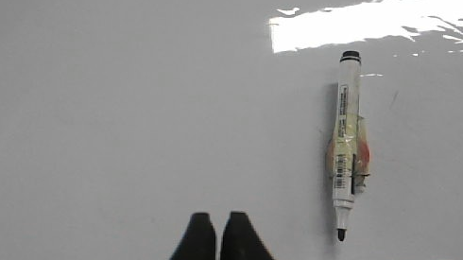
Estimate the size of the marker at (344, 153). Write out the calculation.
Physical size ~ 13.4 cm
Endpoints: (343, 239), (347, 51)
Apparent size = sqrt((347 - 343)**2 + (239 - 51)**2) = 188 px
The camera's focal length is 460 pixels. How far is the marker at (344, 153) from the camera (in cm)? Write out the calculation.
Distance = focal length * physical size / apparent size = 460 * 13.4 / 188 = 32.8 cm
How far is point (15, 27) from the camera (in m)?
0.405
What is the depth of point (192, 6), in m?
0.403
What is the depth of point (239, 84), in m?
0.373
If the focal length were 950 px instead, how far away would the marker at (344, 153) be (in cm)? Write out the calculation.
Distance = focal length * physical size / apparent size = 950 * 13.4 / 188 = 67.7 cm
